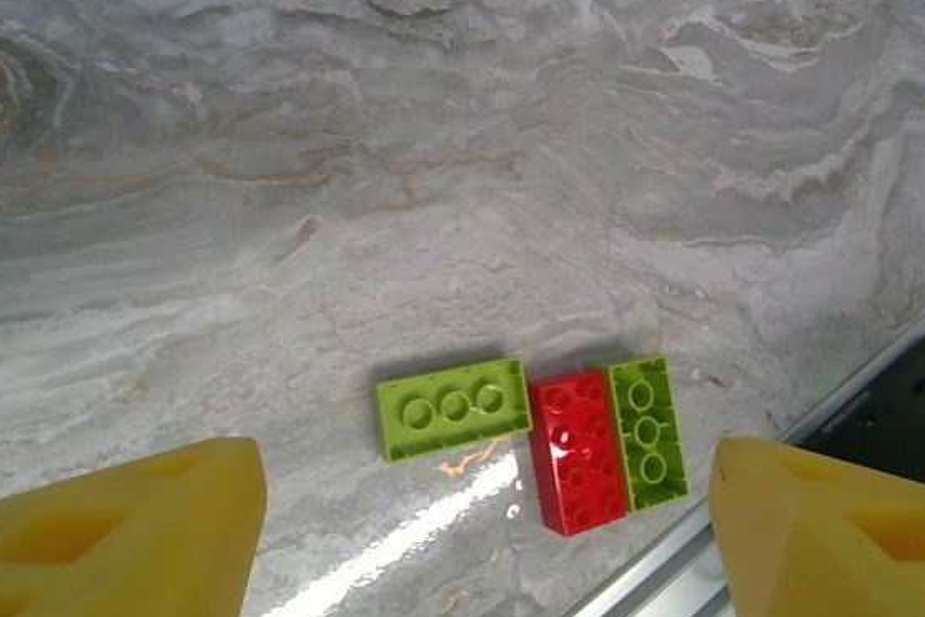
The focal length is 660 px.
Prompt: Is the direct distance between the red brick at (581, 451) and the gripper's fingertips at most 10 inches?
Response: Yes

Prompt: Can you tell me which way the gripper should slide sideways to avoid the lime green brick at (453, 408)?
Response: Right

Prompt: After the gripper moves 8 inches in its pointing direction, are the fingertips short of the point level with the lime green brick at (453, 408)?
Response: No

